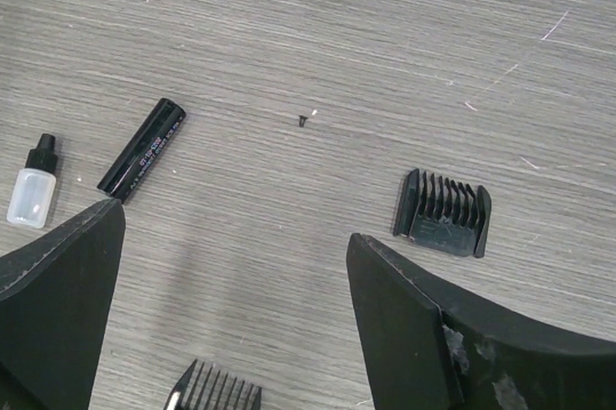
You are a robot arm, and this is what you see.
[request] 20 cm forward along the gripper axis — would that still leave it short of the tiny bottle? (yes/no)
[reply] no
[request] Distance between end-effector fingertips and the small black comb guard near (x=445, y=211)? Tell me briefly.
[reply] Something like 17.4 cm.
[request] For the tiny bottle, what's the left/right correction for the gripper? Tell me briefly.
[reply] 11.1 cm left, approximately.
